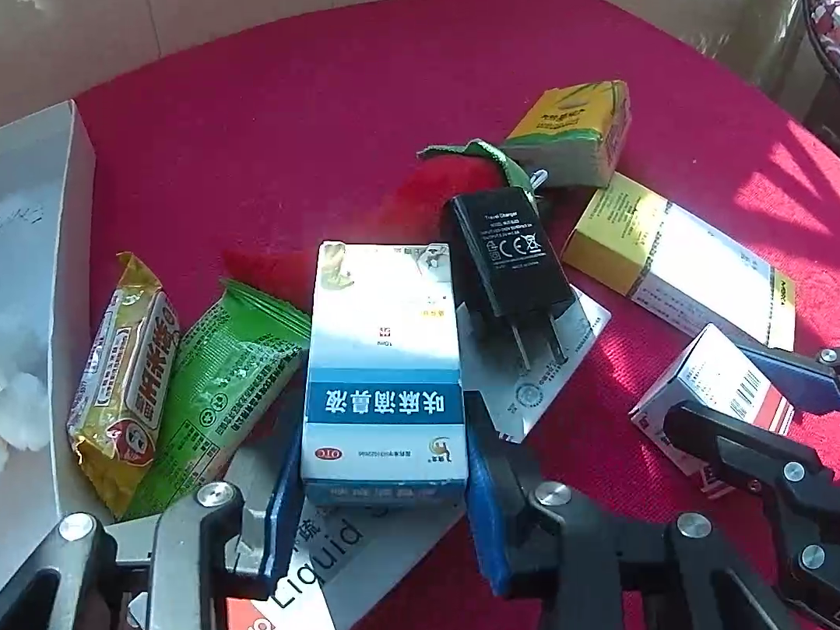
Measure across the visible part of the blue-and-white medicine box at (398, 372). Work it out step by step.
Actual span: about 3.6 cm
Endpoints: (307, 372), (461, 372)
Span in the image = 461 - 307 = 154 px
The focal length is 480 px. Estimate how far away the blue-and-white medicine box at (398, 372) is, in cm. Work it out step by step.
Distance = focal length * actual span / span in the image = 480 * 3.6 / 154 = 11.2 cm
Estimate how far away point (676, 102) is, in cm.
30.3
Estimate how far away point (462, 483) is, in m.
0.095
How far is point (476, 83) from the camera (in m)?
0.297
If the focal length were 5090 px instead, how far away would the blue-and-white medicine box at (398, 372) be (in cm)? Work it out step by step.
Distance = focal length * actual span / span in the image = 5090 * 3.6 / 154 = 119.0 cm
